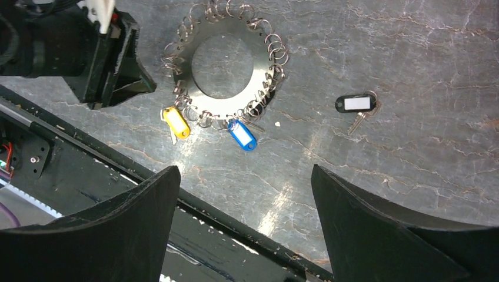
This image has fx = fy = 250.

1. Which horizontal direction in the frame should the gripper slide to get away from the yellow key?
Right
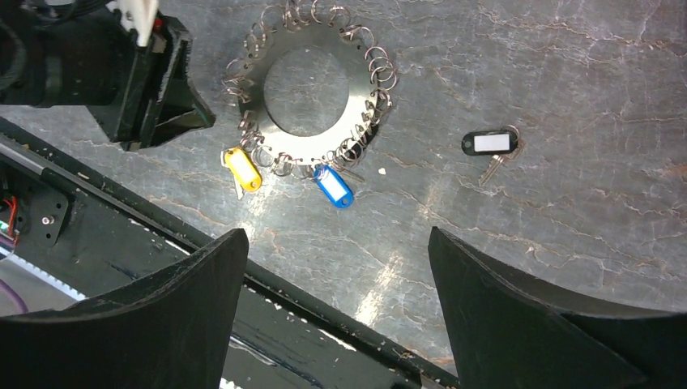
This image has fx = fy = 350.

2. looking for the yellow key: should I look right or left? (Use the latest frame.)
Left
